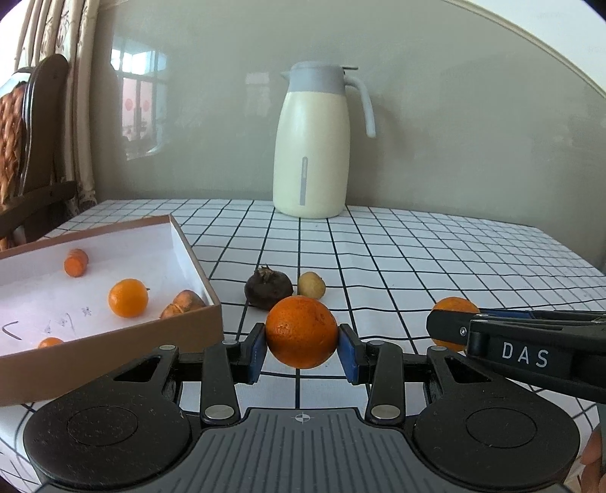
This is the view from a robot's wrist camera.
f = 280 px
Compared with the orange @ (x=302, y=332), the cardboard box @ (x=154, y=261) is, in distance from the camera, farther.
In this photo, the way the orange @ (x=302, y=332) must go, left or right, to reach the cardboard box @ (x=154, y=261) is left.
